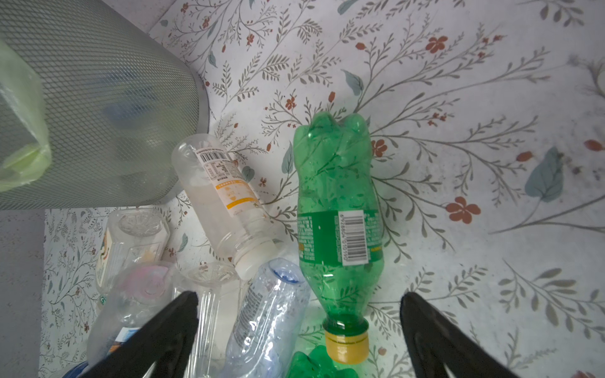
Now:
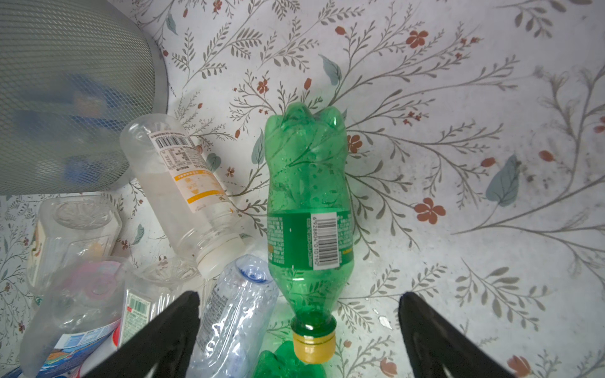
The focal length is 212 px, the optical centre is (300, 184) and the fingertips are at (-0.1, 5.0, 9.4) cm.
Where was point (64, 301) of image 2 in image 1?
[123, 300]
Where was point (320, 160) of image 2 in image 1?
[346, 165]
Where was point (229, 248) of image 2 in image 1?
[263, 250]
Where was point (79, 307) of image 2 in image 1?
[136, 305]
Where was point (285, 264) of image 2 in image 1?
[315, 260]
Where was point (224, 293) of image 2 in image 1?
[259, 290]
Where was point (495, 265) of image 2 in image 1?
[544, 266]
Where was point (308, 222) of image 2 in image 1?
[336, 219]
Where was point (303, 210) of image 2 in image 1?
[331, 210]
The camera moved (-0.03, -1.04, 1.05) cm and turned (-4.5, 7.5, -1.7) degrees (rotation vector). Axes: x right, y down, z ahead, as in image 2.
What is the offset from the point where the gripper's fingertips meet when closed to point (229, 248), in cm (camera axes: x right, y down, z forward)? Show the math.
In image 1: (263, 250)
Lens distortion: small
Corrected for the turn = (263, 250) rotated by (4.5, -7.5, 1.7) degrees = (233, 232)
Disparity in y = 232 - 248 = -16 px
Pixels from centre = 232 - 184 = 48 px
Depth = (focal length × move down - pixels from centre × move ahead) / disparity = (212 × (-1.04) - 48 × 1.05) / (-16) = (-220.48 - 50.4) / (-16) = -270.88 / (-16) = 16.9 cm
Right of the camera ≈ -5.7 cm
Down from the camera ≈ 4.8 cm
Offset = (right, down, depth) - fingertips = (-5.7, 4.8, 16.9) - (-0.1, 5.0, 9.4) = (-5.6, -0.2, 7.5) cm
Between the fingers? no
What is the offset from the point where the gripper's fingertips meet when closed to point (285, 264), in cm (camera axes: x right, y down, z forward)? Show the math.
In image 1: (315, 260)
Lens distortion: small
Corrected for the turn = (315, 260) rotated by (4.5, -7.5, 1.7) degrees = (285, 242)
Disparity in y = 242 - 264 = -22 px
Pixels from centre = 242 - 184 = 58 px
Depth = (focal length × move down - pixels from centre × move ahead) / disparity = (212 × (-1.04) - 58 × 1.05) / (-22) = (-220.48 - 60.9) / (-22) = -281.38 / (-22) = 12.8 cm
Right of the camera ≈ -0.9 cm
Down from the camera ≈ 4.5 cm
Offset = (right, down, depth) - fingertips = (-0.9, 4.5, 12.8) - (-0.1, 5.0, 9.4) = (-0.8, -0.5, 3.4) cm
Between the fingers? no
